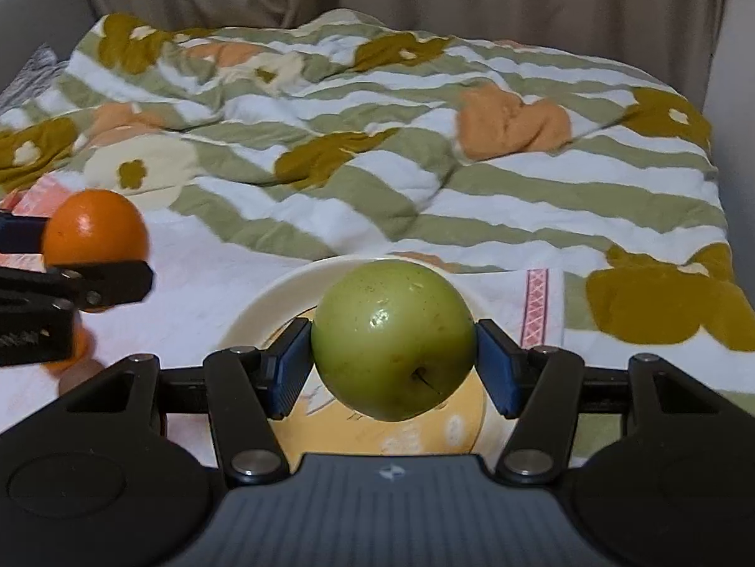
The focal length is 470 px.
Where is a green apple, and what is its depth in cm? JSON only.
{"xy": [392, 330], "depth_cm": 11.9}
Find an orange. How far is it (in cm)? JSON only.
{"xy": [95, 226], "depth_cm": 17.3}
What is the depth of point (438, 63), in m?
1.033
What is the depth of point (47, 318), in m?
0.111
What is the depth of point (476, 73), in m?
0.962
